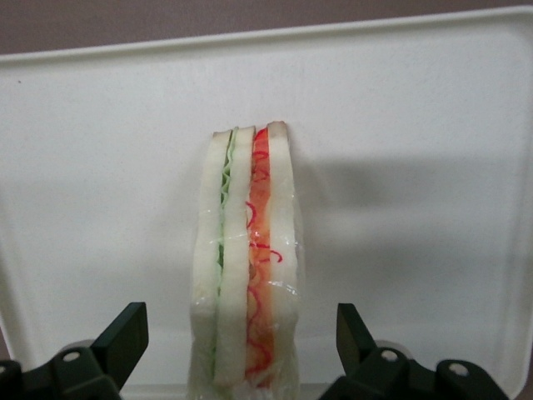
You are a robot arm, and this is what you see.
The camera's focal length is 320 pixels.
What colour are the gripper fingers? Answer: Black.
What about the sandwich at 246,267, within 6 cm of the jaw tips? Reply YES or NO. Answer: YES.
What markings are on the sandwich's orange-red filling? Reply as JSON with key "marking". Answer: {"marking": "thin, curly red lines"}
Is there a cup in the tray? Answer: No, there is no cup in the tray.
